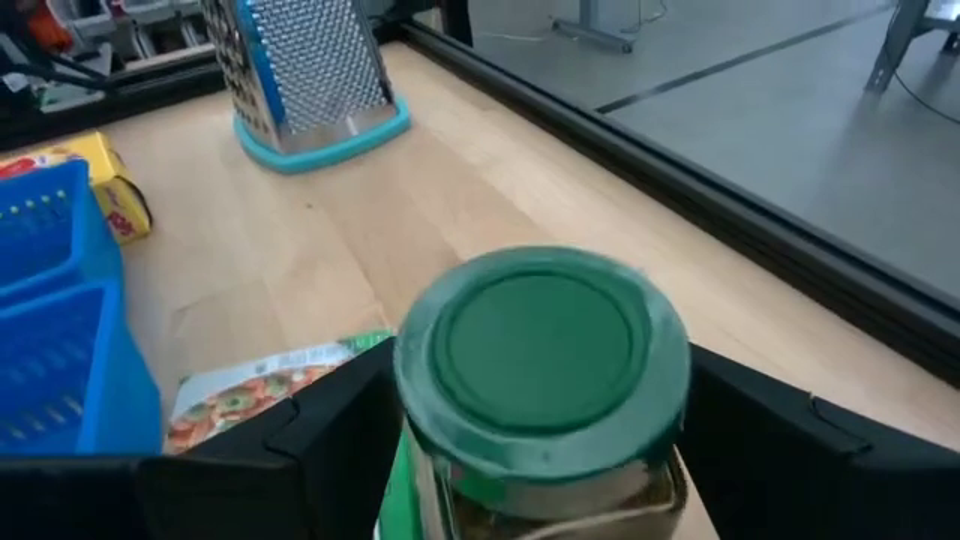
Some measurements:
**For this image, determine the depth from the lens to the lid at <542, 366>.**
The camera is 7.0 centimetres from the lid at <542, 366>.

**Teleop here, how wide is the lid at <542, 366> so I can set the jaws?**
I'd estimate 4.3 centimetres.

